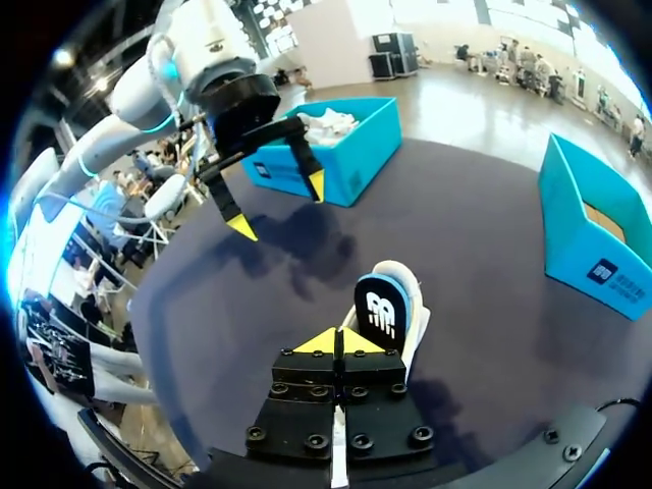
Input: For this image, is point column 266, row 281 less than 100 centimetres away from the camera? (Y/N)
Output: Y
